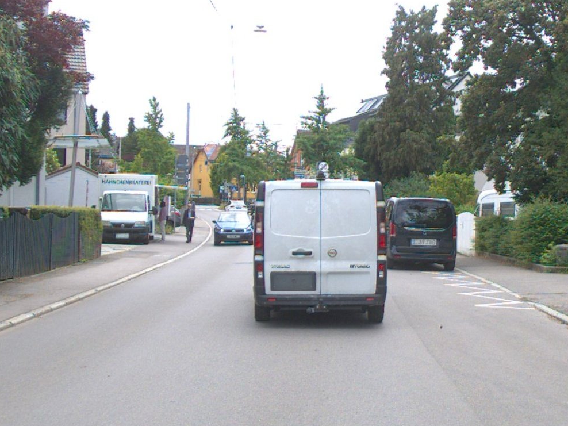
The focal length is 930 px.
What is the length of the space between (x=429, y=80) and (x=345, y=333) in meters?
49.4

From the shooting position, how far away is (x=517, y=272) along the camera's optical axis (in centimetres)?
2288

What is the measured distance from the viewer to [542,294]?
58.4ft

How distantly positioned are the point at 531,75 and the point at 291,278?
16.9m

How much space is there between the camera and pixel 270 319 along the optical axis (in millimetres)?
12907

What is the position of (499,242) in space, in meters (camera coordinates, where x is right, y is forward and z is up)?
(6.69, 28.38, -0.88)

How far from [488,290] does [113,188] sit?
23.8m

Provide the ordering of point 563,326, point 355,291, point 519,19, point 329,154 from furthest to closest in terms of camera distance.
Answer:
1. point 329,154
2. point 519,19
3. point 563,326
4. point 355,291

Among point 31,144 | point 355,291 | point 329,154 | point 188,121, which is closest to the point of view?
point 355,291

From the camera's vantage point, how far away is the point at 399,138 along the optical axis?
2322 inches

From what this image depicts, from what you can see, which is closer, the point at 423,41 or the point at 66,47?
the point at 66,47

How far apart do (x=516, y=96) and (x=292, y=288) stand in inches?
810

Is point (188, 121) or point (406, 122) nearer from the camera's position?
point (406, 122)

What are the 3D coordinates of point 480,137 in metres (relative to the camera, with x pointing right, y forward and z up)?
(6.61, 30.82, 2.43)

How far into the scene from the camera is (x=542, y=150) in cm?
2660

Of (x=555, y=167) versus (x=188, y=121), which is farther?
(x=188, y=121)

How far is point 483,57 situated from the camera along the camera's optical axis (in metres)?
27.5

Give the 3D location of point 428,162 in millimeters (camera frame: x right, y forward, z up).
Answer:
(9100, 58231, 3036)

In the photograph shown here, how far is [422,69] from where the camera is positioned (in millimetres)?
60783

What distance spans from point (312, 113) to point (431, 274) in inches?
1397

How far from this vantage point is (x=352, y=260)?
12.1 metres

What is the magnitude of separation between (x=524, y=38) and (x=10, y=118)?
56.6 ft

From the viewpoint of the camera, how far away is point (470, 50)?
27.3 meters
